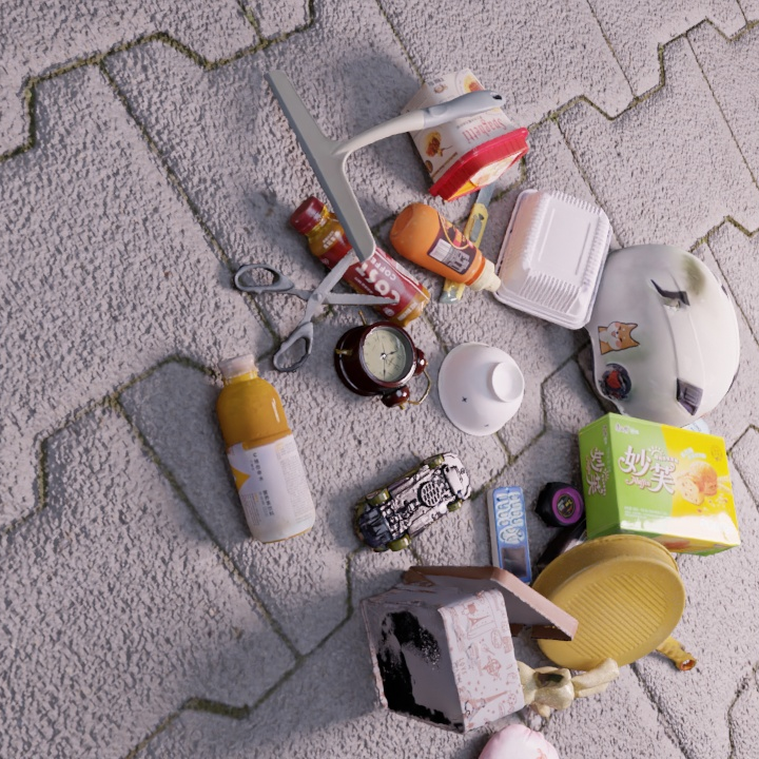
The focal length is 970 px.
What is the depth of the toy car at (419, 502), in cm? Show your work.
Edge pixels: (357, 537), (466, 470)
Real size ≈ 14.5 cm
Apparent size = sqrt((466 - 357)^2 + (537 - 470)^2) = 128 px
Distance from the camera = focal length * real size / apparent size = 970 * 14.5 / 128 = 109.9 cm
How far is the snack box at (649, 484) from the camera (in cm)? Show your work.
Edge pixels: (582, 487), (732, 487)
Real size ≈ 19.8 cm
Apparent size = 732 - 582 = 150 px
Distance from the camera = focal length * real size / apparent size = 970 * 19.8 / 150 = 128.0 cm
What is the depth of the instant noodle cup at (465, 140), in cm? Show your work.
Edge pixels: (444, 74), (489, 184)
Real size ≈ 14.4 cm
Apparent size = sqrt((489 - 444)^2 + (184 - 74)^2) = 119 px
Distance from the camera = focal length * real size / apparent size = 970 * 14.4 / 119 = 117.4 cm
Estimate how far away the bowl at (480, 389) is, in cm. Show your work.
Edge pixels: (479, 342), (479, 436)
Real size ≈ 11.4 cm
Apparent size = 436 - 342 = 94 px
Distance from the camera = focal length * real size / apparent size = 970 * 11.4 / 94 = 117.6 cm
